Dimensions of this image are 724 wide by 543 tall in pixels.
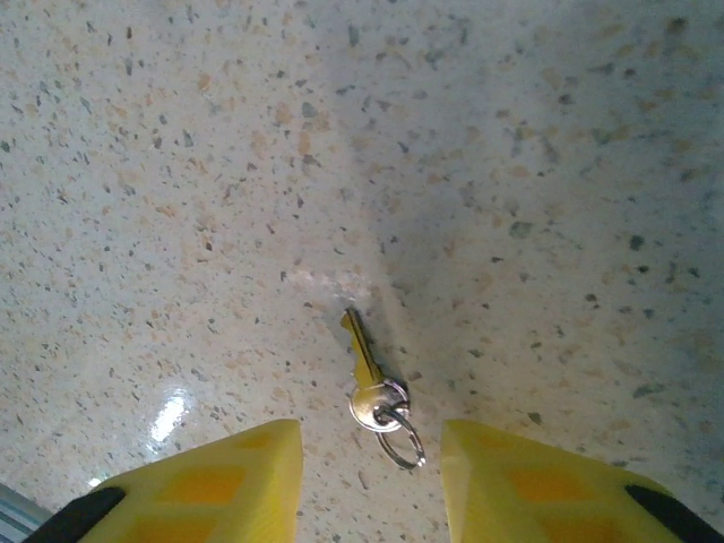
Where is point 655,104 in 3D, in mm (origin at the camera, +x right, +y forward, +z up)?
(42, 63, 25)

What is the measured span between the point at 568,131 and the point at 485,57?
1.8 centimetres

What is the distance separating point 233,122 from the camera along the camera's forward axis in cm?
9.4

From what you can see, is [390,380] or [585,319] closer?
[585,319]

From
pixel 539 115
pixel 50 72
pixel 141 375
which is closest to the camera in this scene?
pixel 539 115

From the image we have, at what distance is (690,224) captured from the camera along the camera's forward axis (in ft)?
0.218

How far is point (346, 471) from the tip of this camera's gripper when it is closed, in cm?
3.4

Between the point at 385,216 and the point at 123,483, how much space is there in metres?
0.063

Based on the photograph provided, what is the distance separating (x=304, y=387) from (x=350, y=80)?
0.074m

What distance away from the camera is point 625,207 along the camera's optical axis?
0.228 ft

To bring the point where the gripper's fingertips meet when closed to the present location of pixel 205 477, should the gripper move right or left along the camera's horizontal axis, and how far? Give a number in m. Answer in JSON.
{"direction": "left", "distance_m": 0.027}

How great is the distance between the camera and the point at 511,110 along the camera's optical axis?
0.071m

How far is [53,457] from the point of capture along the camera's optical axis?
20.2 cm

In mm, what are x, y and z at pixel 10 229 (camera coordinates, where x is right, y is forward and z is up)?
(-117, 146, 16)

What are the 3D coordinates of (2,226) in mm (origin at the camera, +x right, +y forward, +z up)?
(-121, 147, 17)

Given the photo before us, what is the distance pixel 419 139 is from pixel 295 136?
26 mm

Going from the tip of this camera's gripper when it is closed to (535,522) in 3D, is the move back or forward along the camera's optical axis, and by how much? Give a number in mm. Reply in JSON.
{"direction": "back", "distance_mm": 35}

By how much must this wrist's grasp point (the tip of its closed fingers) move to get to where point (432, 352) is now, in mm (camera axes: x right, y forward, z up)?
(13, 2, 18)

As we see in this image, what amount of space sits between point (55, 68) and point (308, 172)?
2.94 inches

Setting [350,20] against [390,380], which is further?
[390,380]

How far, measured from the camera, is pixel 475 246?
82 millimetres

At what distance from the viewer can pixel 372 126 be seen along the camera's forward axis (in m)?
0.081

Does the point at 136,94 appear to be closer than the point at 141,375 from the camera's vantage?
Yes

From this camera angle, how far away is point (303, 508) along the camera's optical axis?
0.135 m

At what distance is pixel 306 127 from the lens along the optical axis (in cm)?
8.7

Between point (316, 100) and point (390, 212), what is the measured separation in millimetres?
26

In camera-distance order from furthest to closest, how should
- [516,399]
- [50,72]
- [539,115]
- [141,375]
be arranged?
[141,375]
[50,72]
[516,399]
[539,115]
